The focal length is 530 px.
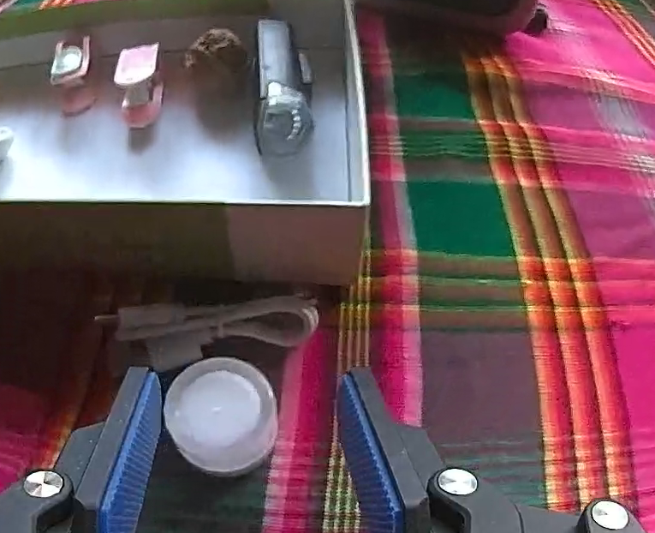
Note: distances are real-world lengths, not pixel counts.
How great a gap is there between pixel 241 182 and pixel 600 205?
0.469 feet

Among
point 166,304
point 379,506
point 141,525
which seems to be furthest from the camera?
point 166,304

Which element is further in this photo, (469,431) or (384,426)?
(469,431)

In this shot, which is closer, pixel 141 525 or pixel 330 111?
pixel 141 525

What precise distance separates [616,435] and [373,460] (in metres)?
0.092

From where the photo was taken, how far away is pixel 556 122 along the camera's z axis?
0.740ft

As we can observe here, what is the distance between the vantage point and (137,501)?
8.5cm

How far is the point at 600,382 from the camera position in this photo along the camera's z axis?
146 millimetres

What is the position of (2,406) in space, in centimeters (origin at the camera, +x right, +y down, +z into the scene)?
(-9.6, 4.3, 13.2)

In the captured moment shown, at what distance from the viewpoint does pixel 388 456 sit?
0.088 metres

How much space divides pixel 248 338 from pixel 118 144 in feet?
0.355

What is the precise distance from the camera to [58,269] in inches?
6.35

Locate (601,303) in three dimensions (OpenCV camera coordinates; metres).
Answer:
(0.095, 0.013, 0.164)

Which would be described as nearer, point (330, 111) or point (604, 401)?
point (604, 401)

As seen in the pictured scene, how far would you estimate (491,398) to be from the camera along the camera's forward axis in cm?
14.3

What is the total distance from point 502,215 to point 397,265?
4.8cm

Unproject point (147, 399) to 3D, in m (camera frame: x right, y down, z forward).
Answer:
(-0.037, 0.028, 0.103)

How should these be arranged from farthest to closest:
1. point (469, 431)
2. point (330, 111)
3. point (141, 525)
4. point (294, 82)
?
1. point (330, 111)
2. point (294, 82)
3. point (469, 431)
4. point (141, 525)

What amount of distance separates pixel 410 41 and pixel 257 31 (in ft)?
0.300

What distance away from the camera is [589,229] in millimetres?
184

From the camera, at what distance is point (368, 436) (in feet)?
0.314

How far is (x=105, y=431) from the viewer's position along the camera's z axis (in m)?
0.090

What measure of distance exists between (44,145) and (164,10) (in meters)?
0.091
